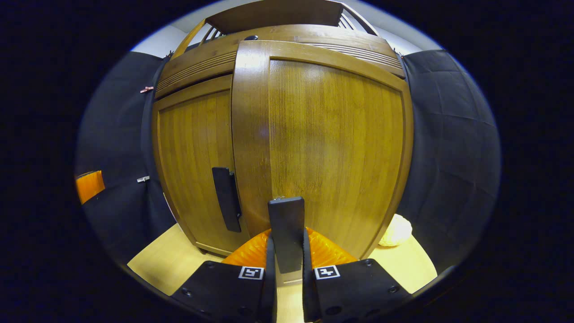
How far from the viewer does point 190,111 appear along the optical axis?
21.1 centimetres

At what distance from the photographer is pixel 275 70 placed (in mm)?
121

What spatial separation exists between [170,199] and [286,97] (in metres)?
0.396

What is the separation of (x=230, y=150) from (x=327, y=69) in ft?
0.656

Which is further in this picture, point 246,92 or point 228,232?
point 228,232

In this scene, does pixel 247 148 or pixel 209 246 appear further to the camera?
pixel 209 246

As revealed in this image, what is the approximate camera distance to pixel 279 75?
124 millimetres

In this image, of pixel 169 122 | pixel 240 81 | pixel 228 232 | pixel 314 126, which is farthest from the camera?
pixel 228 232

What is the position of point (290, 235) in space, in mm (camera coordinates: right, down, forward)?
(2, 73, 116)

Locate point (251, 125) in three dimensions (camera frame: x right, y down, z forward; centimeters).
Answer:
(-3.2, -4.0, 12.1)

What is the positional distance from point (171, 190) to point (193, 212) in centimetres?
8.7

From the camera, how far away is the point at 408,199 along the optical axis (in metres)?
0.747

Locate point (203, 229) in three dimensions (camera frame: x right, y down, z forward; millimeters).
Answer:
(-236, 203, 313)

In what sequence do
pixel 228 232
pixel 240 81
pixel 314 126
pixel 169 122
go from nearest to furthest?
pixel 240 81
pixel 314 126
pixel 169 122
pixel 228 232

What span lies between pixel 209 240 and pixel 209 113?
39.2 centimetres

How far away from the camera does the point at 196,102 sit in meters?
0.205

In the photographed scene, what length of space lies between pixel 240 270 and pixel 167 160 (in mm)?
321

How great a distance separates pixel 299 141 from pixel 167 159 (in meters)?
0.307

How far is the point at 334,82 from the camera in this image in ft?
0.447

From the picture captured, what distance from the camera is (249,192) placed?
0.138 meters

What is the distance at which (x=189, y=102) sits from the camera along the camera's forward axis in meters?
0.205

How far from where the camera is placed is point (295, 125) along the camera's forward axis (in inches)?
5.81

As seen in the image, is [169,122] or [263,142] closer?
[263,142]
